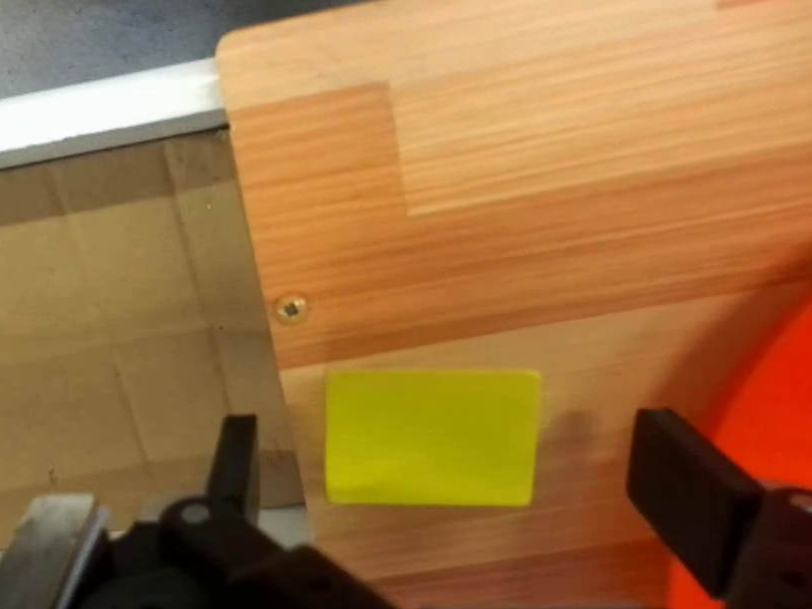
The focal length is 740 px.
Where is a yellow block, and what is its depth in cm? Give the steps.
Pixel: (429, 429)
Endpoints: (326, 437), (536, 437)
Size in pixels = 536 − 326 = 210 px
True size ≈ 5.1 cm
Depth = focal length × true size / size in pixels = 740 × 5.1 / 210 = 18.0 cm
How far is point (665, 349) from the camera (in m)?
0.172
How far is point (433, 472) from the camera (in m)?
0.182
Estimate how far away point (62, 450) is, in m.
0.286
